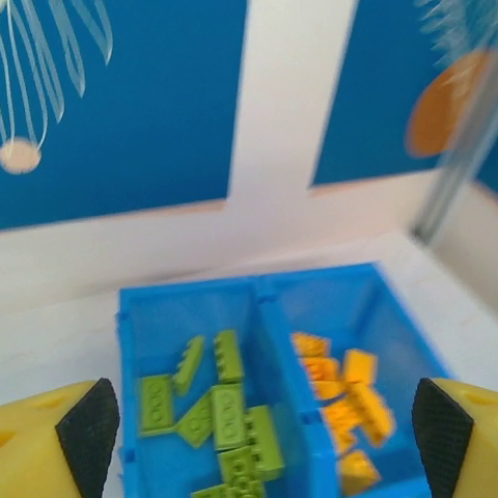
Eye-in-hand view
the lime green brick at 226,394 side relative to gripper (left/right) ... left
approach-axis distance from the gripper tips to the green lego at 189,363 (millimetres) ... 283
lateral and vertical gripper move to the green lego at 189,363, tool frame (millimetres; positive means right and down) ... (-80, 239)
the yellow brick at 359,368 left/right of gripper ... right
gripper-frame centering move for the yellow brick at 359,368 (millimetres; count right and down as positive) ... (115, 262)
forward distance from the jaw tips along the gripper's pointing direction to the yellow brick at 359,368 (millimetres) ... 300
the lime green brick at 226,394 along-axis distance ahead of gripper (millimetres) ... 256
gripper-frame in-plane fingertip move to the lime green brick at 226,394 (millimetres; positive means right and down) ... (-37, 259)
